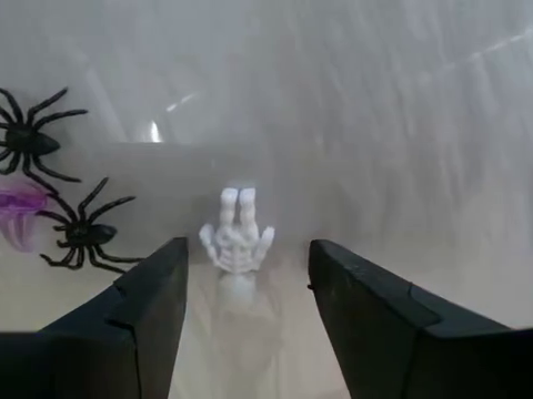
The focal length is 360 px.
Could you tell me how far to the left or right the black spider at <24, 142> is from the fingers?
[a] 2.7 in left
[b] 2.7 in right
a
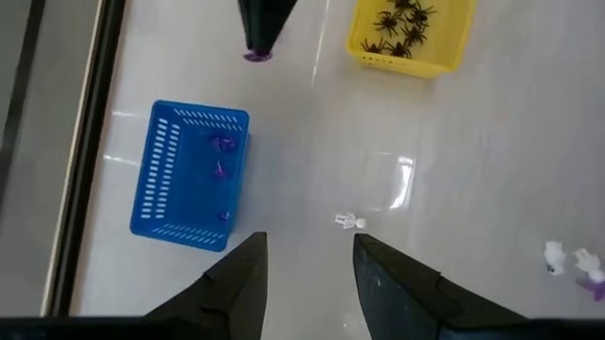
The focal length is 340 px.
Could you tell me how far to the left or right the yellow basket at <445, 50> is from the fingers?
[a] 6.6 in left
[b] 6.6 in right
b
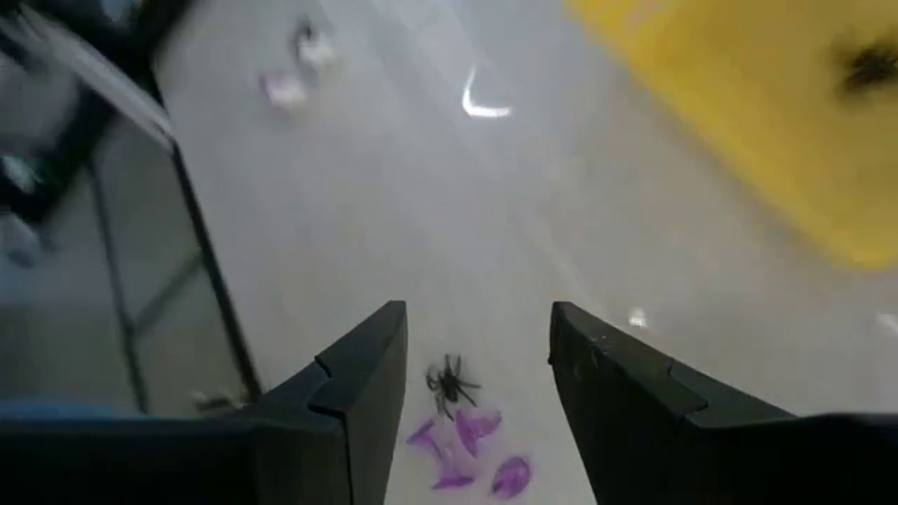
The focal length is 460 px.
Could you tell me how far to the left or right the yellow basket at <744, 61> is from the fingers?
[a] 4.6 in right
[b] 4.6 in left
a
